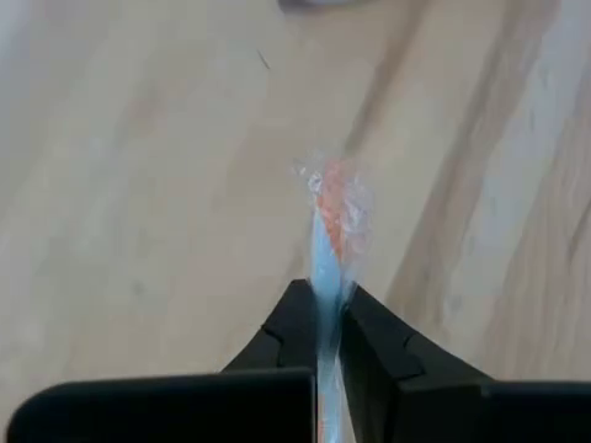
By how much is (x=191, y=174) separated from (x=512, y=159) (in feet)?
0.519

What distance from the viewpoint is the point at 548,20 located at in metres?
0.203

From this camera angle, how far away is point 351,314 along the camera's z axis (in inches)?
3.28

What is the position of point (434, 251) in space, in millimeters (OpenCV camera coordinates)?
(66, 14, 191)

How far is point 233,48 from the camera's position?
0.205 metres

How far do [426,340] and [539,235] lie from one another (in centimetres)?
15.3

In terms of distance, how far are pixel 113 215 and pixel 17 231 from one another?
50mm

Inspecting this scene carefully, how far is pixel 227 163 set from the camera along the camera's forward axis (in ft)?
0.650

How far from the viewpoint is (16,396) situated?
18.6 cm

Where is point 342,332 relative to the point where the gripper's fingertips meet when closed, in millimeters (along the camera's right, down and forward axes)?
(2, 5, -21)

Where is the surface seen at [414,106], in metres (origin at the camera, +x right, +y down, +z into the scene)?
(0.059, -0.057, 0.200)

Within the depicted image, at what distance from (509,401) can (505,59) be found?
211 mm

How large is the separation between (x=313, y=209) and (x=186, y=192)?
6.3 centimetres

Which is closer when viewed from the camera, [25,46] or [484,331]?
[484,331]

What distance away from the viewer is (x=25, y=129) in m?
0.202

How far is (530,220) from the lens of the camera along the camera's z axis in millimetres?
192

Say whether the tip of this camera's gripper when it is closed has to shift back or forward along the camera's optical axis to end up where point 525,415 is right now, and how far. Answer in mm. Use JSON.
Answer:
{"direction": "back", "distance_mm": 74}

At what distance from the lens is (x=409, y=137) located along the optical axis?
0.198 meters

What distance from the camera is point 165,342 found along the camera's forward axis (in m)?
0.188

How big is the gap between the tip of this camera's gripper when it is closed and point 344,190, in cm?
9.4

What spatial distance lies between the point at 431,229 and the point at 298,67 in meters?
0.105

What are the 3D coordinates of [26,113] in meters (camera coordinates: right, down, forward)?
(-0.139, -0.056, 0.203)

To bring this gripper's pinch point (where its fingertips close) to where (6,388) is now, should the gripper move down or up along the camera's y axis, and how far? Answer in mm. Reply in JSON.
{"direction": "down", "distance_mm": 60}
